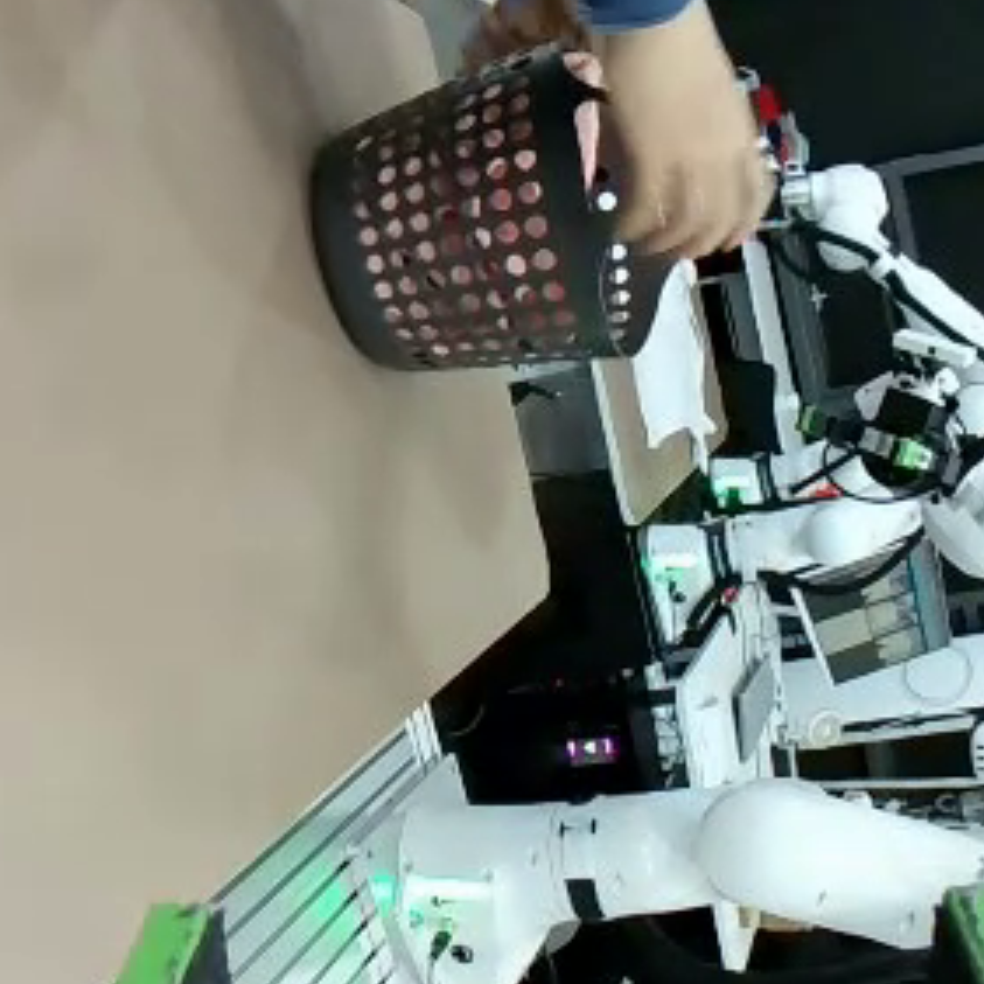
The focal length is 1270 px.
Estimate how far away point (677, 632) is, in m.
2.22
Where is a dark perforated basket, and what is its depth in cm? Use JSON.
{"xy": [470, 253], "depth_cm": 82.7}
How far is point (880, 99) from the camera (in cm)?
399.1
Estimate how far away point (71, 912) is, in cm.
52.7
